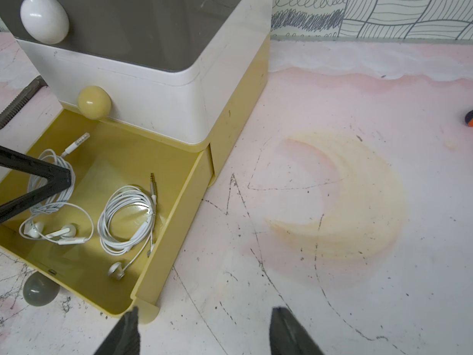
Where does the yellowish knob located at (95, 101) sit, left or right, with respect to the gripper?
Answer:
left
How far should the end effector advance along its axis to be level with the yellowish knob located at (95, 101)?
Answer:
16.6 cm
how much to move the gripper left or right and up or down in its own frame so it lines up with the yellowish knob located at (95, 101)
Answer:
9.7 cm to the left / 4.1 cm up
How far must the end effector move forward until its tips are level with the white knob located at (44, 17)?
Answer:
13.2 cm
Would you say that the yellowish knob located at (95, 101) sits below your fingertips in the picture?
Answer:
no
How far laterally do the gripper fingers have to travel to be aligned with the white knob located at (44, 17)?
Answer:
10.7 cm to the left
